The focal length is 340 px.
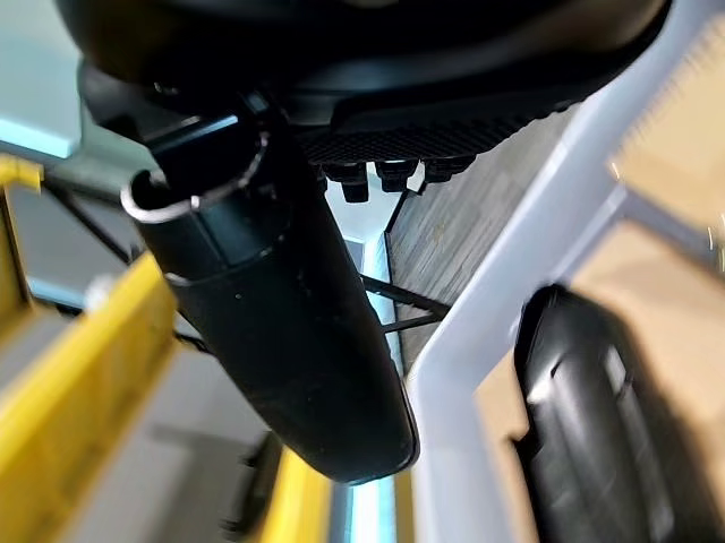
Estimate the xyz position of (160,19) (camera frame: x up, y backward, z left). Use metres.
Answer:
(0.031, -0.040, 0.024)

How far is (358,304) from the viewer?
0.070 m

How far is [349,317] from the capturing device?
0.222 ft

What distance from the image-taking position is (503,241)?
0.411m

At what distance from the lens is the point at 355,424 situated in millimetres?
78

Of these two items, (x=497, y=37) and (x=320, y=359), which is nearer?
(x=497, y=37)

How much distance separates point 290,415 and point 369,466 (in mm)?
27

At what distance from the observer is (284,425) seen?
76mm

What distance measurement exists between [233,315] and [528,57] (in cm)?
5.9

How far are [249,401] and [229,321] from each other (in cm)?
2.2

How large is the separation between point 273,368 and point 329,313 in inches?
0.60

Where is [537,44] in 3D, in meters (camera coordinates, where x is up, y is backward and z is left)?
(0.032, -0.046, -0.024)

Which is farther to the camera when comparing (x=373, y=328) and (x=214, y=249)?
(x=373, y=328)

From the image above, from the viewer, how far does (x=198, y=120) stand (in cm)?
5.0

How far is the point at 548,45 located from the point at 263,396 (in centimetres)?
7.5

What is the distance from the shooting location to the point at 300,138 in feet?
0.206

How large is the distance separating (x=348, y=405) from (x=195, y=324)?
3.6 centimetres

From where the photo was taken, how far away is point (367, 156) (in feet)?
0.250

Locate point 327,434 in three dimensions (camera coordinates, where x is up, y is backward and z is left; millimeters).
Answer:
(-35, -78, 8)

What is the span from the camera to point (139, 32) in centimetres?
4.2
